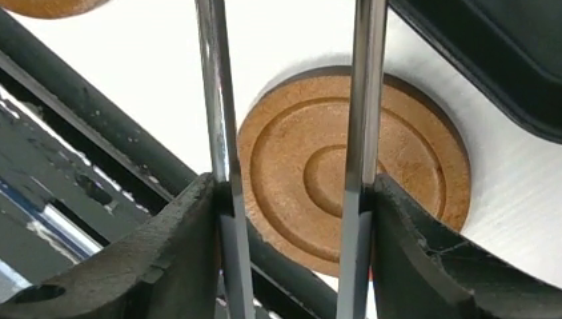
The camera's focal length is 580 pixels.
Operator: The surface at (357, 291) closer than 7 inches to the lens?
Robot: yes
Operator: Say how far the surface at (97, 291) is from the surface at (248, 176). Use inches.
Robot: 7.9 inches
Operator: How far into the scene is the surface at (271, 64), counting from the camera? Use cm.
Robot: 25.4 centimeters
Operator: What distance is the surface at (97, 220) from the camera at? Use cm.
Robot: 33.6 centimeters
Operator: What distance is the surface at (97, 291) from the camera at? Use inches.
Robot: 3.0 inches
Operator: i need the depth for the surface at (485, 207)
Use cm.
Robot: 25.8 centimeters
